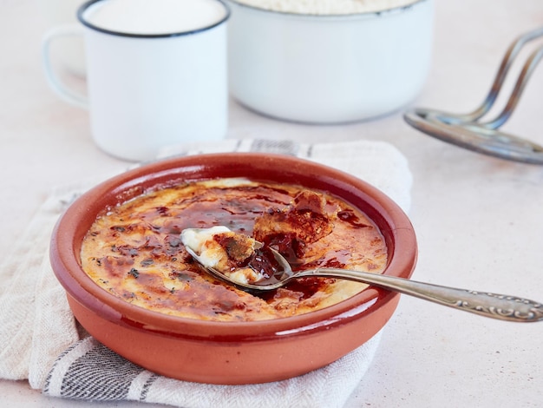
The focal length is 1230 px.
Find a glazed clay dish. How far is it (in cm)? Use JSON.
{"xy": [222, 306], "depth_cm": 47.0}
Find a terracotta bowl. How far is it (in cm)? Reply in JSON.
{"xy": [230, 338], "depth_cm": 44.4}
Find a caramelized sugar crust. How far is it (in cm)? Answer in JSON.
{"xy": [235, 205], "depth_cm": 54.7}
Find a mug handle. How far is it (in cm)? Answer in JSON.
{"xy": [51, 72], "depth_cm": 69.8}
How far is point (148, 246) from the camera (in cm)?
50.9
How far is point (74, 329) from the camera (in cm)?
50.2
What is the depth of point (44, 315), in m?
0.511
